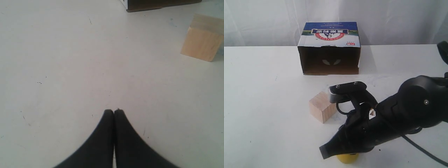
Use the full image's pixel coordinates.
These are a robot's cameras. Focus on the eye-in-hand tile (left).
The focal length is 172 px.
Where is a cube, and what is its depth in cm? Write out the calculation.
Location: (203, 42)
Endpoints: (197, 58), (211, 17)
Size in pixels = sqrt((211 - 197)^2 + (58 - 17)^2) = 43 px
Real size: about 7.8 cm
Distance from the camera = focal length * real size / size in pixels = 172 * 7.8 / 43 = 31.2 cm
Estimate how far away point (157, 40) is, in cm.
36.8
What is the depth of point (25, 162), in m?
0.190
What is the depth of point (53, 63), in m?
0.314
